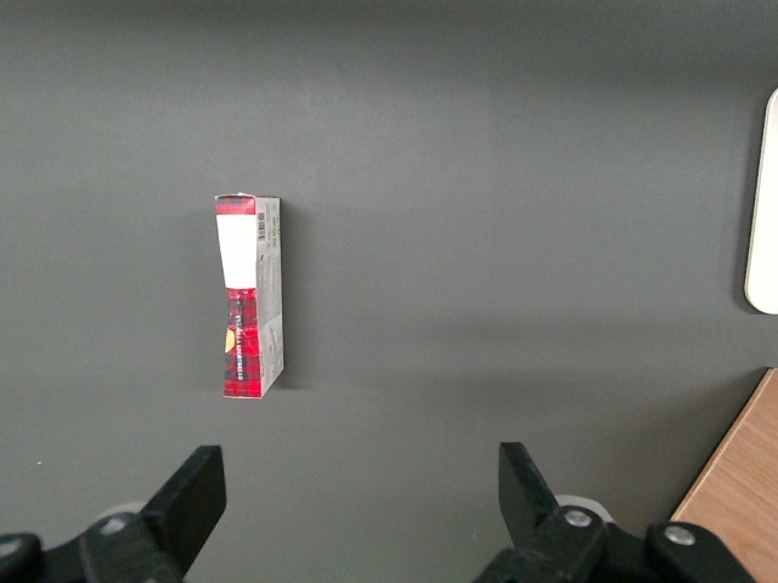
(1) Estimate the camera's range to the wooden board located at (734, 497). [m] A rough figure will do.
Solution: 0.53 m.
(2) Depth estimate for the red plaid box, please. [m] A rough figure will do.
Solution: 0.45 m.
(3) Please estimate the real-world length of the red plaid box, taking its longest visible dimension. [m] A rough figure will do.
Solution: 0.20 m.
